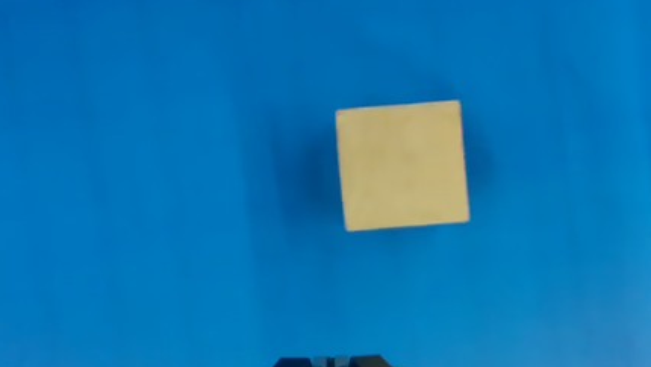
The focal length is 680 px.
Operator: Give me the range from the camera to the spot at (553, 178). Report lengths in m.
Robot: Approx. 0.381m
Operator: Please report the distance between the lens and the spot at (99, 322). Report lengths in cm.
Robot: Approx. 39.1cm
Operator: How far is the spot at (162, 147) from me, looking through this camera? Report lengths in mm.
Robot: Approx. 387mm
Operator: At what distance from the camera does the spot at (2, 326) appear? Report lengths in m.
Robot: Approx. 0.392m
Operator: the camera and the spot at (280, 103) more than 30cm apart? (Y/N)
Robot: Y
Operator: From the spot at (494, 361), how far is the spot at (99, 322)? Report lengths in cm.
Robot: Approx. 22.6cm
